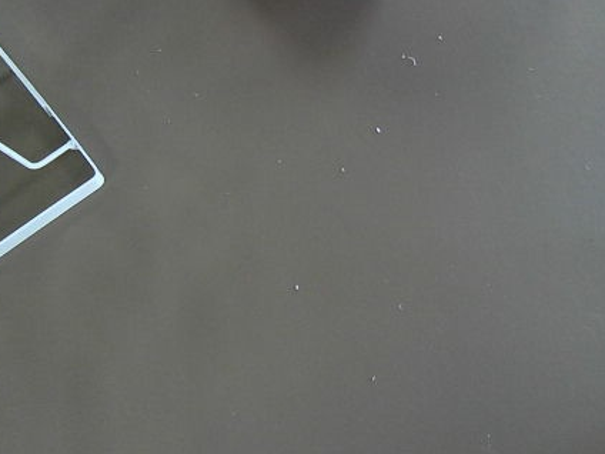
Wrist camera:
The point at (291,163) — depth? 402 mm
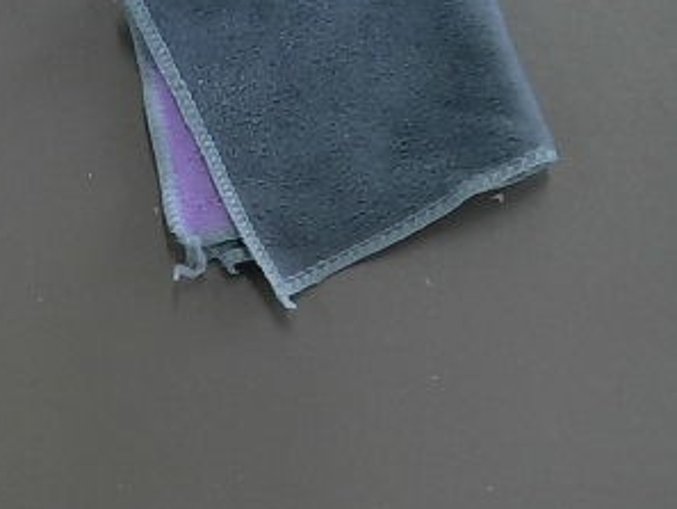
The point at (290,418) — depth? 362 mm
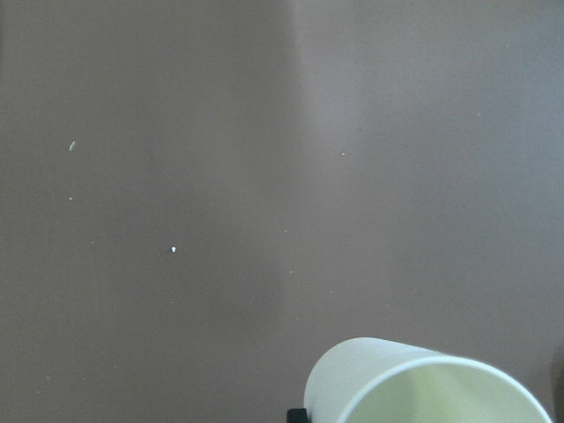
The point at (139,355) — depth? 262 mm
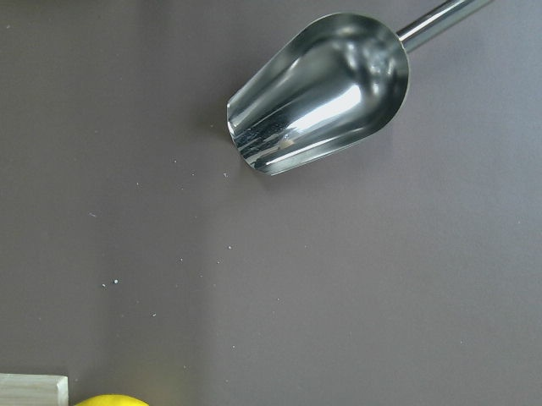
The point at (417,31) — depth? 293 mm
